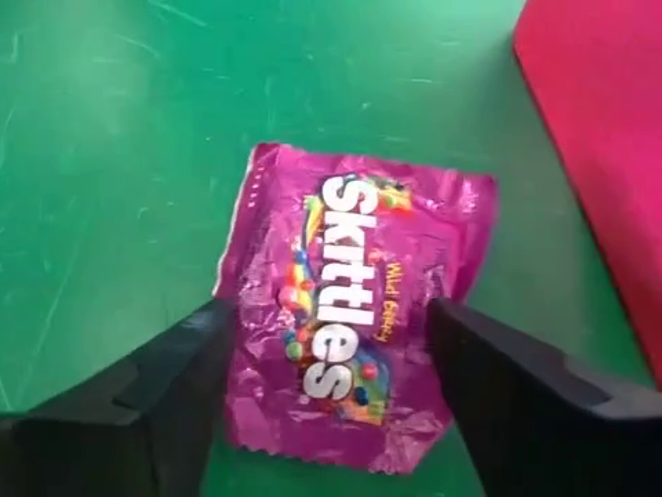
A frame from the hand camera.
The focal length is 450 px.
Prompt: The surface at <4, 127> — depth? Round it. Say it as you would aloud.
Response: Twelve centimetres.

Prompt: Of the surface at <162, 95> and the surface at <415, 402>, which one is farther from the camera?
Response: The surface at <162, 95>.

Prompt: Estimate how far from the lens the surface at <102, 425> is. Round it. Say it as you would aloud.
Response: Five centimetres.

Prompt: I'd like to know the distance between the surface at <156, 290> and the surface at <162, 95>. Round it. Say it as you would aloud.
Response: Six centimetres.

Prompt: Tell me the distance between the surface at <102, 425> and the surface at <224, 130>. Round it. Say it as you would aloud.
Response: Ten centimetres.

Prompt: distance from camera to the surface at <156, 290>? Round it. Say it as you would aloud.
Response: Eleven centimetres.

